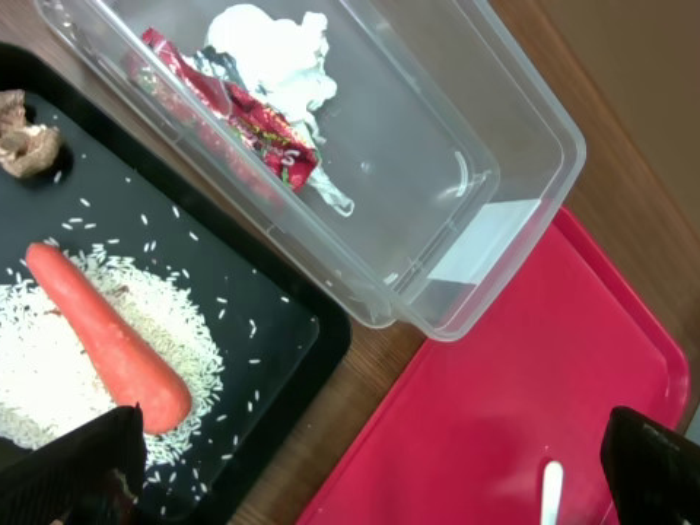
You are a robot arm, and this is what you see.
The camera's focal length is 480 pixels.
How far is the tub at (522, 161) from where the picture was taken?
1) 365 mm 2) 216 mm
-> 1)
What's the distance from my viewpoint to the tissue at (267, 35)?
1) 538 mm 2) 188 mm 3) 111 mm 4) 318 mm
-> 4)
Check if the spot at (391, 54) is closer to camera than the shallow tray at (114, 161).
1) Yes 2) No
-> 2)
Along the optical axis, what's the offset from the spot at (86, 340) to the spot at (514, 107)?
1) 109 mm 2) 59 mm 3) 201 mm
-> 2)
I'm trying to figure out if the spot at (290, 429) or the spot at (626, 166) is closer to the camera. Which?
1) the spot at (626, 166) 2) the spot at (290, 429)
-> 2)
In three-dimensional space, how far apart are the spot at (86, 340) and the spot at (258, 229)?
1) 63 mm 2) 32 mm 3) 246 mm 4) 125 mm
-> 4)
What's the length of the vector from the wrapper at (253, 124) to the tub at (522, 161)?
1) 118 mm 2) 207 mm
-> 2)
